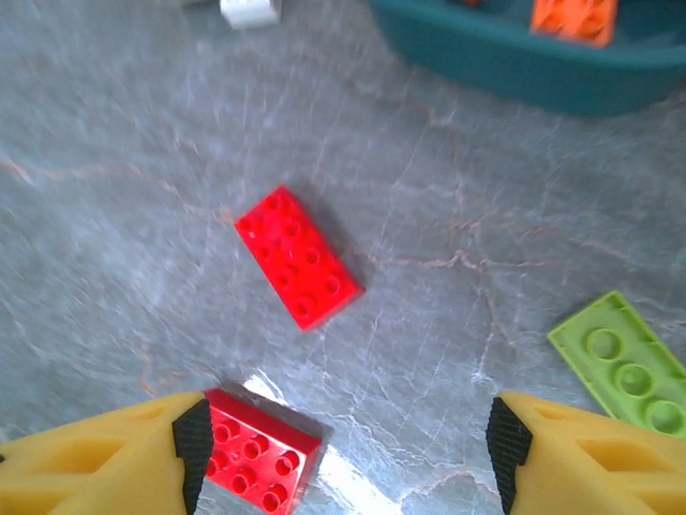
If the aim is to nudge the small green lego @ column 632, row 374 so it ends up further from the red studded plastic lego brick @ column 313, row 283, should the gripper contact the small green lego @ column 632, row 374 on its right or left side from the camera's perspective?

left

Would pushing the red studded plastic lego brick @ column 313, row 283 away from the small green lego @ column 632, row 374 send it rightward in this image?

no

